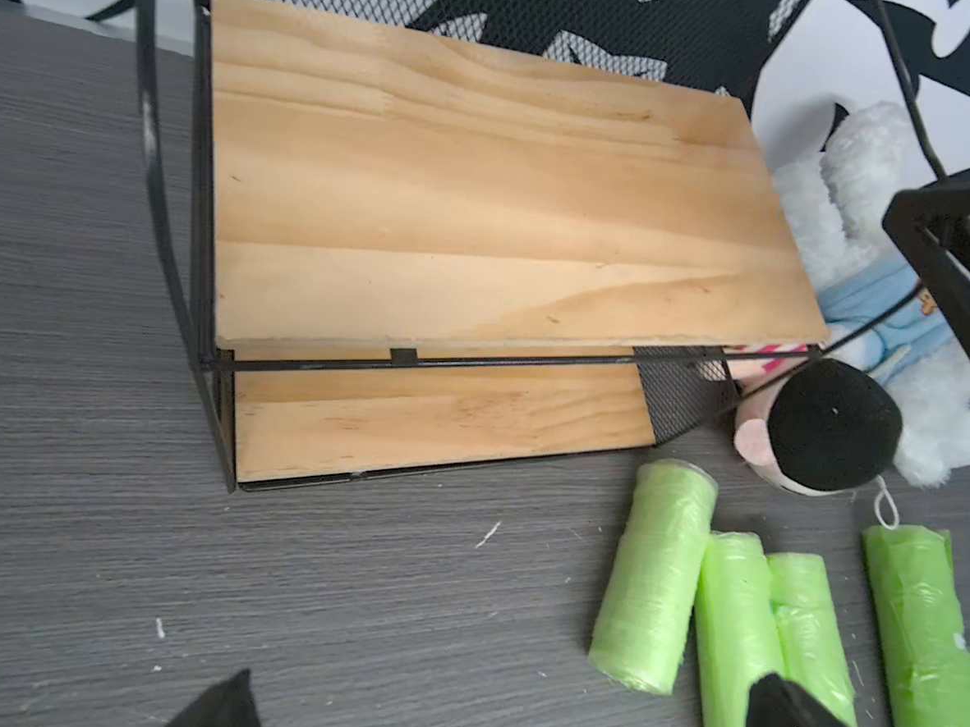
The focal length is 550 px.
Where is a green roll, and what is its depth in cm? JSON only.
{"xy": [644, 616], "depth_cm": 33.8}
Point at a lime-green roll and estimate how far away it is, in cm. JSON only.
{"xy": [802, 599], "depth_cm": 37.6}
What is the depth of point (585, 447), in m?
0.394
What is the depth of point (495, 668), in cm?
33.4
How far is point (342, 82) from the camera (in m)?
0.228
